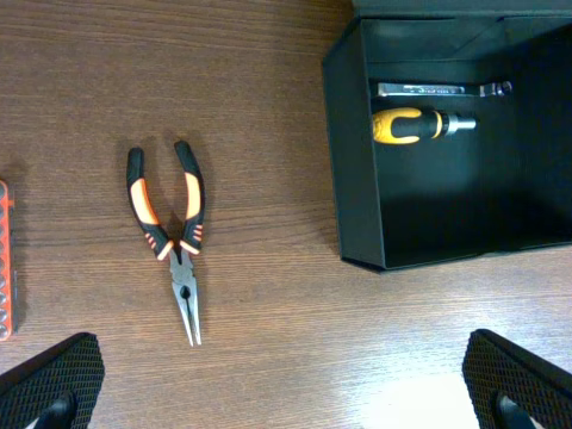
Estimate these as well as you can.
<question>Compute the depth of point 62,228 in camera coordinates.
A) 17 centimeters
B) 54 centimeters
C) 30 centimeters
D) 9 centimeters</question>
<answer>C) 30 centimeters</answer>
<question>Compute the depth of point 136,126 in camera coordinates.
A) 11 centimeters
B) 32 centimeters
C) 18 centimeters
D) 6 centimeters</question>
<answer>B) 32 centimeters</answer>
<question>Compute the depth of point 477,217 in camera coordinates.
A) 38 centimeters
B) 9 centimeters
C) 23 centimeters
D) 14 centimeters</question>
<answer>A) 38 centimeters</answer>
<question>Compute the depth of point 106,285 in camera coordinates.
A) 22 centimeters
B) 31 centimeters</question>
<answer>B) 31 centimeters</answer>
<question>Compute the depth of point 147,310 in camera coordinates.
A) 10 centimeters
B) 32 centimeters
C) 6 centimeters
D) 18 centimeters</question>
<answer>B) 32 centimeters</answer>
